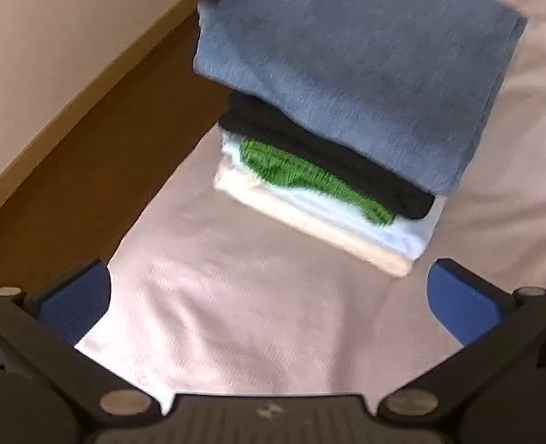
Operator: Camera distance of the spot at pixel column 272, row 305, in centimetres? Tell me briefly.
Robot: The camera is 46 cm from the spot at pixel column 272, row 305.
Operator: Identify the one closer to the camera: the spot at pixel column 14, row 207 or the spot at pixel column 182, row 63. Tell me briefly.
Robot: Going with the spot at pixel column 14, row 207.
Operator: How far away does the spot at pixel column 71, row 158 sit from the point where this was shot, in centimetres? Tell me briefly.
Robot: Looks like 134 cm.
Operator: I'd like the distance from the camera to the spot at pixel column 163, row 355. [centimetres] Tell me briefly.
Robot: Depth: 45 cm.
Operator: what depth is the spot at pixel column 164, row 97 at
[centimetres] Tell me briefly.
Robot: Its depth is about 143 cm.
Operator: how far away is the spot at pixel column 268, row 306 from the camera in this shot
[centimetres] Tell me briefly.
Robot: 46 cm.
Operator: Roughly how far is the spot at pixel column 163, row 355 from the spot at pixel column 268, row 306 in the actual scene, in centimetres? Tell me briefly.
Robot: Looks like 11 cm.
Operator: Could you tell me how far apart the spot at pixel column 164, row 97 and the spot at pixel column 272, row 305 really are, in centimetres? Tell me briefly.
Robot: I get 112 cm.
